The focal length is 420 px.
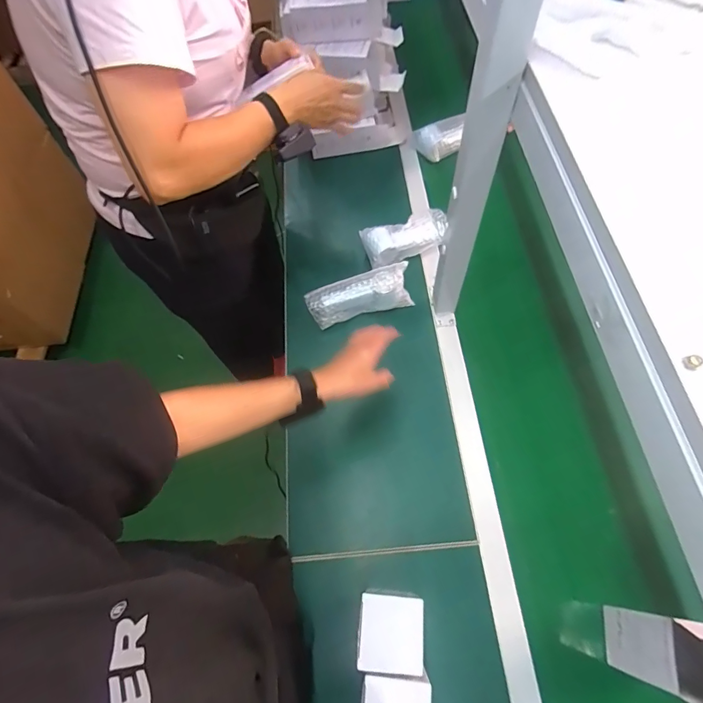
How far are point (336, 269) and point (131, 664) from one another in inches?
32.94

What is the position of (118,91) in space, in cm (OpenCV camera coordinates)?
(-27.1, -30.2, 48.3)

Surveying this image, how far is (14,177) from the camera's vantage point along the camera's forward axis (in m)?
1.459

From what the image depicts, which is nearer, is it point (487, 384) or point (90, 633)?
point (90, 633)

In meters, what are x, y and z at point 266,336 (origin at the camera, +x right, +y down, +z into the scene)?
(-0.222, -0.040, 1.081)

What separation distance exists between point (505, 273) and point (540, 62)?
0.410 meters

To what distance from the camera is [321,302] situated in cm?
80.0

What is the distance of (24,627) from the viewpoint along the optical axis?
19.6cm

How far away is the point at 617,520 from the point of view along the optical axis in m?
0.658

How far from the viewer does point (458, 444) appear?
0.739 meters

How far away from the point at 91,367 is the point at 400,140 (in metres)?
0.964

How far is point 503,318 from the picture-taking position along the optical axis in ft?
2.668

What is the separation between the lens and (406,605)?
475 millimetres

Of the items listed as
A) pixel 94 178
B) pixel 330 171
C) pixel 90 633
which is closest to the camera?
pixel 90 633

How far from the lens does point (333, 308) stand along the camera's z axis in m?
0.819

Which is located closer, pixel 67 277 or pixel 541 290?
pixel 541 290

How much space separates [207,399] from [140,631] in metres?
0.242

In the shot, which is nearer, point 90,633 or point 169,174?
point 90,633

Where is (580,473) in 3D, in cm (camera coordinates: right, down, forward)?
(39.1, 20.9, 71.3)

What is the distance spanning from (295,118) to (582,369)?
0.643m

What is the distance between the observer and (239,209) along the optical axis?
746 mm

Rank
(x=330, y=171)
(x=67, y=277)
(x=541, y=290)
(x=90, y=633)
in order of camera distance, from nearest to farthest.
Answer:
1. (x=90, y=633)
2. (x=541, y=290)
3. (x=330, y=171)
4. (x=67, y=277)

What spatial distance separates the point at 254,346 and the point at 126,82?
67.6 cm
